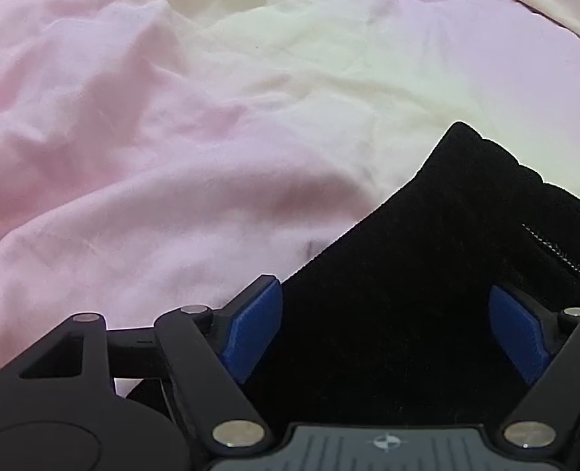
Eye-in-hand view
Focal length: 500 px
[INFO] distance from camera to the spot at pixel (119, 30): 0.244 m
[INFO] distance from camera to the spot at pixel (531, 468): 0.053 m
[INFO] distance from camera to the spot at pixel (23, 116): 0.195 m
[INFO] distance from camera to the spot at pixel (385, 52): 0.367 m
